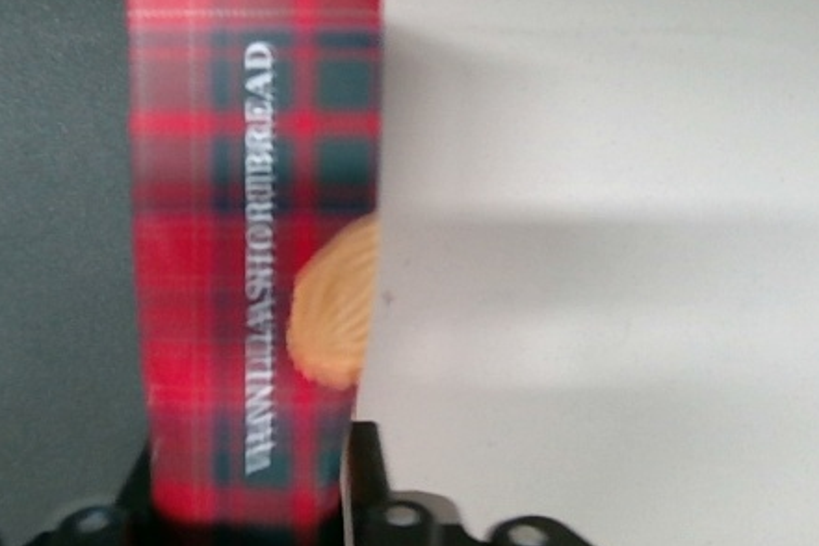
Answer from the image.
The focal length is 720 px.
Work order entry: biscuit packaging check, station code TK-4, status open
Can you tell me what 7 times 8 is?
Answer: 7 times 8 is 56.
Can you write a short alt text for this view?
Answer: A blurry close-up of a red tartan shortbread package at a black gripper.
How far is the slim dark-red checked cookie box at column 253, row 231 displaced vertically from the end effector's aim, in the end effector frame in centimeters?
Answer: 5.9 up
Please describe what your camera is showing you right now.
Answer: A red tartan package with white lettering that includes the word 'SHORTBREAD' and a picture of a golden biscuit stands upright between the black fingers of a gripper. To its right is a broad, pale, mostly plain surface, and to its left is a dark grey one. The image is somewhat blurry.
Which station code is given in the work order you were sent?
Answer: The station code is TK-4.
distance camera the slim dark-red checked cookie box at column 253, row 231
In centimeters, please. Just the number.
Answer: 11.2
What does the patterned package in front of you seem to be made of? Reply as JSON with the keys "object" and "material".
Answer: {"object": "patterned package", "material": "printed cardboard"}
